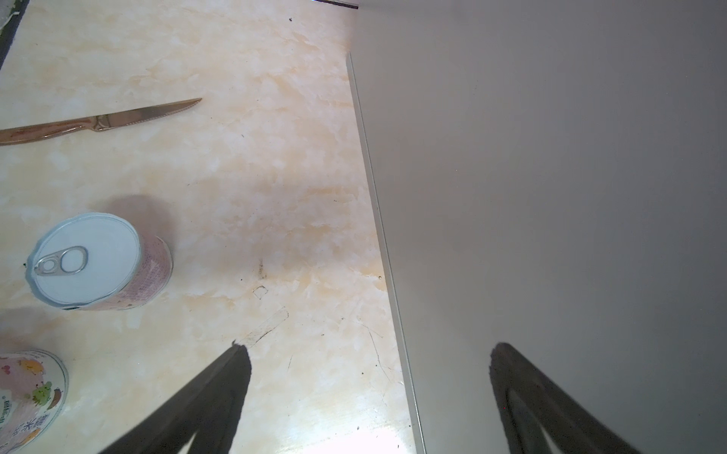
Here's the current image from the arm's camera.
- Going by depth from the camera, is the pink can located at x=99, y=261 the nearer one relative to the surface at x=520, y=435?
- no
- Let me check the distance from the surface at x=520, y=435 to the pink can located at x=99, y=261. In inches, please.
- 11.9 inches
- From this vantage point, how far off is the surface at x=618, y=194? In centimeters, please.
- 10.3 centimeters
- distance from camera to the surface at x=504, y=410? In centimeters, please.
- 8.7 centimeters
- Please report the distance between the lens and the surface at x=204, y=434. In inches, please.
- 3.1 inches
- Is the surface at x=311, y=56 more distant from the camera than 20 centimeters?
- yes
